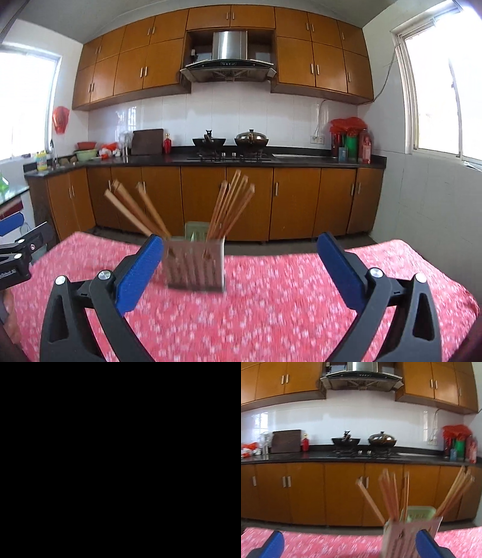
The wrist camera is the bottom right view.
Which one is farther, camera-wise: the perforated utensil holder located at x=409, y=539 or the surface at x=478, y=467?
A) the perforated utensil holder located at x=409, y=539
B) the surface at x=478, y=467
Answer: B)
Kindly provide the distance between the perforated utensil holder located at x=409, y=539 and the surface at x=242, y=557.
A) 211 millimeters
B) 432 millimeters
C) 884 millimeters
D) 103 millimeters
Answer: B)
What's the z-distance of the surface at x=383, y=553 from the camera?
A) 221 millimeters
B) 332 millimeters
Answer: B)
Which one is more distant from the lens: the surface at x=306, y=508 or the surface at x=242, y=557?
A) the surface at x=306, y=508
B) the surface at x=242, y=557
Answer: A)
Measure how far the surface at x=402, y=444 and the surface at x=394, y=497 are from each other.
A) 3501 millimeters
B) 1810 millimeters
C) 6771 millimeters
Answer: B)
